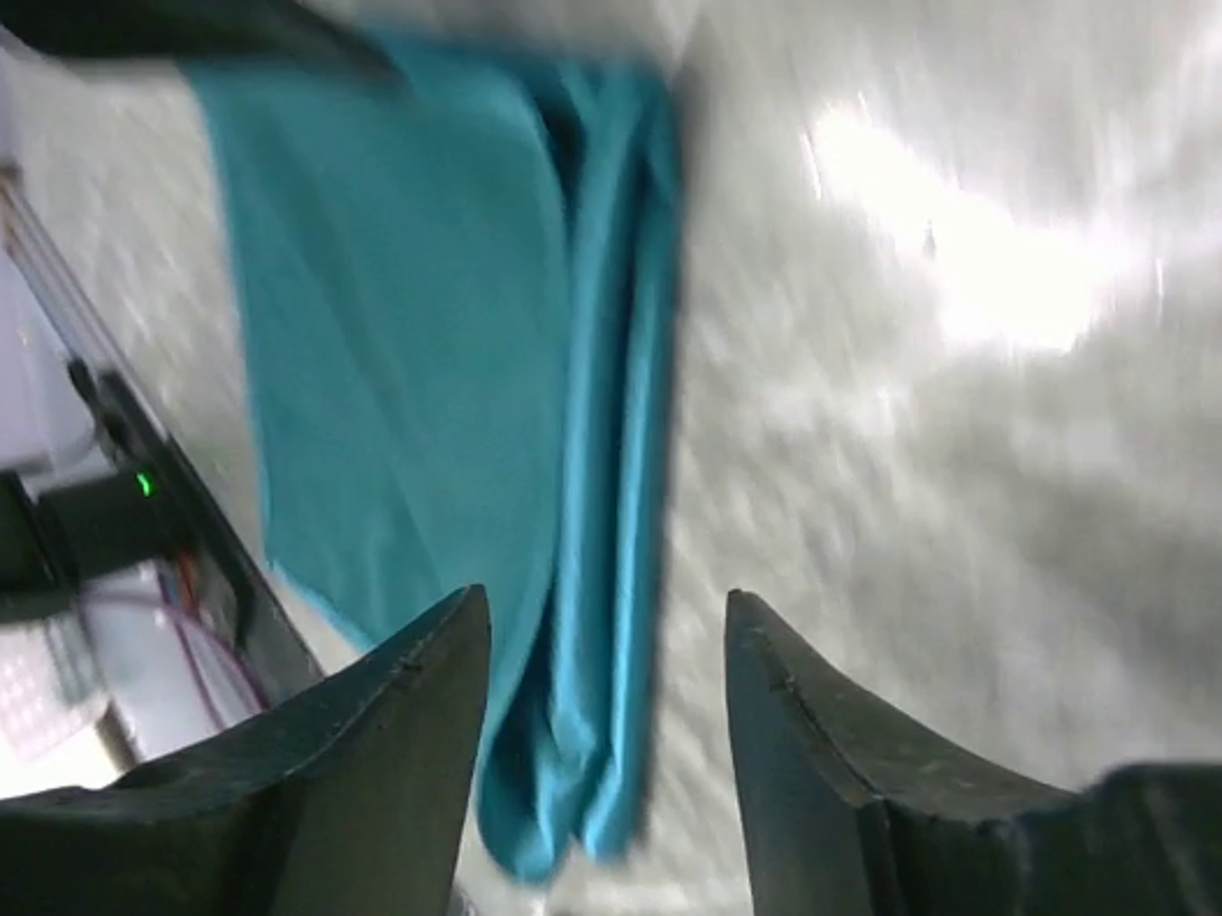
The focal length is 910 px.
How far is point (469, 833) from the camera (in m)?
0.385
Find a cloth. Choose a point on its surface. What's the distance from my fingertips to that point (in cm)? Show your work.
Where the fingertips would meet: pixel (602, 613), depth ≈ 14.9 cm
Cloth: pixel (455, 244), depth ≈ 26.0 cm
Forward = object depth − fingertip depth = 26.0 − 14.9 = 11.1 cm
Right of the fingertips ≈ -4.6 cm
Down from the fingertips ≈ -9.2 cm
Distance = √(forward² + right² + down²) = √(11.1² + (-4.6)² + (-9.2)²) = 15.1 cm
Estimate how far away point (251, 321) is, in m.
0.382
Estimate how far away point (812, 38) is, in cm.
16.5
